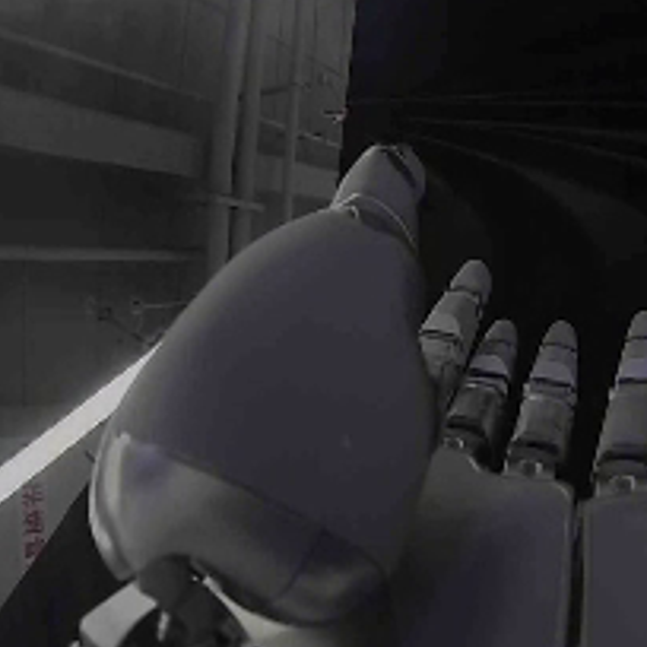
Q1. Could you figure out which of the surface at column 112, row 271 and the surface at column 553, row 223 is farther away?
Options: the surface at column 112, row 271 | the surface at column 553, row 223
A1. the surface at column 112, row 271

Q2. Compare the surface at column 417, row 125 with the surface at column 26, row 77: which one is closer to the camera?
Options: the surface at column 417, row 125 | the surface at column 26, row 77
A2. the surface at column 417, row 125

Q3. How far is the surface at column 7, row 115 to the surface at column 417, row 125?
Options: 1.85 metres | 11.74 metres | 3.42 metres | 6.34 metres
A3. 1.85 metres

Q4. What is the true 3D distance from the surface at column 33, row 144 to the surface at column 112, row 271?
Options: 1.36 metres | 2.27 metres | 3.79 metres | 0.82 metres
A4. 0.82 metres

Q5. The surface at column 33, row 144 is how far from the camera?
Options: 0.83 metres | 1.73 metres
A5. 1.73 metres

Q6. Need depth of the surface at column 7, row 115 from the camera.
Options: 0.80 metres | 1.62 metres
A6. 1.62 metres

